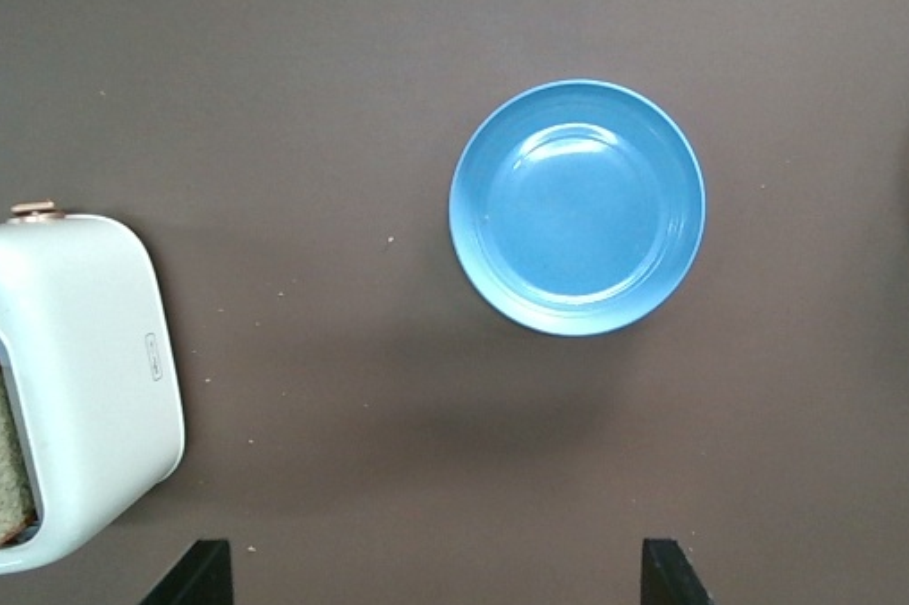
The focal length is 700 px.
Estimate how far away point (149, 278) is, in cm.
55.3
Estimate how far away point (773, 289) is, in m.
0.570
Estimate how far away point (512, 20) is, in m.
0.540
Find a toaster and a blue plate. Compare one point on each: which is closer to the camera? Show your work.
Toaster: at (50, 292), depth: about 43.7 cm
Blue plate: at (578, 185), depth: about 55.3 cm
Comparison: 43.7 < 55.3
Closer to the camera: toaster
